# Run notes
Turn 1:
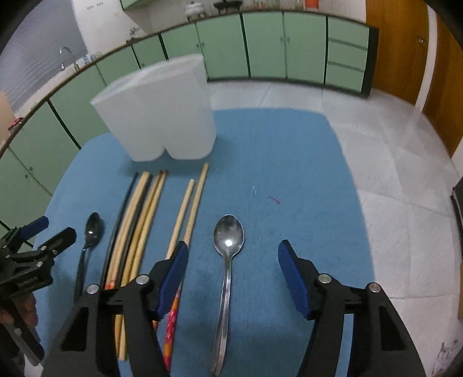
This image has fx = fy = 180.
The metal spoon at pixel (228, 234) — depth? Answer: 15.1 cm
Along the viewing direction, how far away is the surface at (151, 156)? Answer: 24.6 cm
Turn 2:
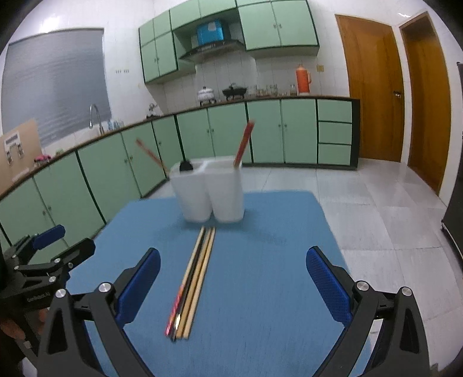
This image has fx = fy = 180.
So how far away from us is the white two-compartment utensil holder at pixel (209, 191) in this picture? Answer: 35.7 cm
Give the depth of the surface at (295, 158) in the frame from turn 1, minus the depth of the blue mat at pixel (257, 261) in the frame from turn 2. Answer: -7.9 cm
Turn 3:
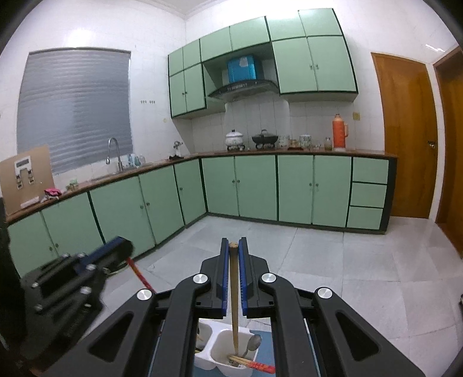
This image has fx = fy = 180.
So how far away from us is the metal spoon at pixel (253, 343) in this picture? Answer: 20.8 cm
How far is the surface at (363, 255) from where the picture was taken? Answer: 112.6 cm
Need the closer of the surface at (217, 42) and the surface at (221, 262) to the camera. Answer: the surface at (221, 262)
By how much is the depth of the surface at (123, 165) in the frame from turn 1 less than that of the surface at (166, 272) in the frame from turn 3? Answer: 101.8 cm
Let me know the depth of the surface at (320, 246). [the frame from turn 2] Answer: 28.5 cm
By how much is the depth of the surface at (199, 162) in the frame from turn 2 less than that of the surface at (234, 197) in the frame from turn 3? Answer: 167.6 cm
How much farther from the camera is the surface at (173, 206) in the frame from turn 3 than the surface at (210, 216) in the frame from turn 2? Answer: 140.0 cm
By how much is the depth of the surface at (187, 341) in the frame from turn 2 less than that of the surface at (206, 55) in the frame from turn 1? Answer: 133.0 cm
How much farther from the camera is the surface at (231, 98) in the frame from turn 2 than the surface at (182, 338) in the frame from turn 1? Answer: 195.2 cm
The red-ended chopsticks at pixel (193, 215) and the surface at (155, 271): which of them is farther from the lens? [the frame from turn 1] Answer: the red-ended chopsticks at pixel (193, 215)
